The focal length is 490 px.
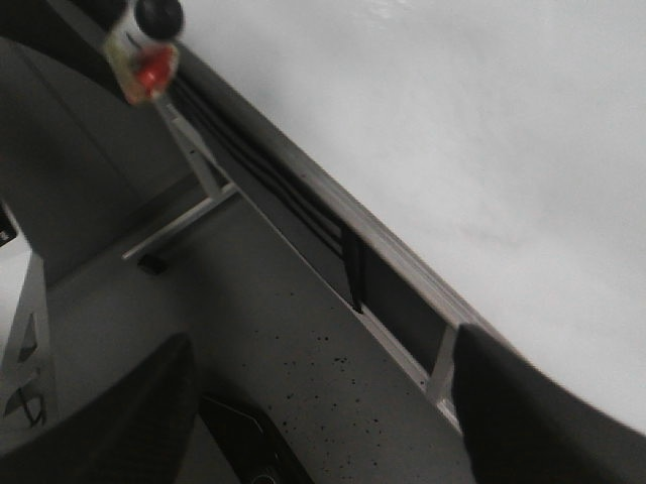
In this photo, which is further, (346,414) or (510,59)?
(346,414)

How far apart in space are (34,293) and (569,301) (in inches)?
19.47

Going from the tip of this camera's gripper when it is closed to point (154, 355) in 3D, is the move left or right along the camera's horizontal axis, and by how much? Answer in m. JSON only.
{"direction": "left", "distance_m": 0.034}

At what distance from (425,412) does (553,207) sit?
88.9 centimetres

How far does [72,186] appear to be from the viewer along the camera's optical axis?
45.36 inches

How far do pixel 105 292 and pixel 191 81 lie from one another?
3.263ft

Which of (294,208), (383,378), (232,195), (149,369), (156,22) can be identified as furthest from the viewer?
(232,195)

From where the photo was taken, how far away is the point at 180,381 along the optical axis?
0.097 meters

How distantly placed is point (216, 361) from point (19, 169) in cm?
59.5

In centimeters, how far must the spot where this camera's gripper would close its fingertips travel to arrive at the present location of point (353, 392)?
103.7

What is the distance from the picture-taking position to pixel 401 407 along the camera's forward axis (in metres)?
1.071

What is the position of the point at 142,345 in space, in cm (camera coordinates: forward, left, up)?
(122.1, 45.3, -28.0)

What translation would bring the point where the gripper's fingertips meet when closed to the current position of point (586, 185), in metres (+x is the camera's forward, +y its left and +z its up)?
(0.141, -0.134, 0.056)

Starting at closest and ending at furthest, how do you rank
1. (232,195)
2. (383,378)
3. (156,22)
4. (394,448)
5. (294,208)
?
(156,22), (294,208), (394,448), (383,378), (232,195)

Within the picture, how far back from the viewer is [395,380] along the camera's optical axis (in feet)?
3.617

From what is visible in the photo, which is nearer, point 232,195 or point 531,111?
point 531,111

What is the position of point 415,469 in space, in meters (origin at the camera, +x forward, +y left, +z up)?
(1.007, -0.178, -0.482)

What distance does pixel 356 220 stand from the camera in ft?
1.183

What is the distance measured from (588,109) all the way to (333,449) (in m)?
0.955

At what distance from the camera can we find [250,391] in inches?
44.46

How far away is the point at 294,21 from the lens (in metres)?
0.375

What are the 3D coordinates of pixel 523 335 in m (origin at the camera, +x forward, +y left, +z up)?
(0.293, -0.116, -0.061)

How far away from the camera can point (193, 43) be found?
0.463 m

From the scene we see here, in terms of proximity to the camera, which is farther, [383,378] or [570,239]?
[383,378]

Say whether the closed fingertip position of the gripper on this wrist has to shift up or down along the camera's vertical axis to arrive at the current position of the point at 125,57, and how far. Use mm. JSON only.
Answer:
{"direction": "up", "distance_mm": 97}

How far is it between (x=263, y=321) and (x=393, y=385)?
0.344m

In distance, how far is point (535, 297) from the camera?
28.5 cm
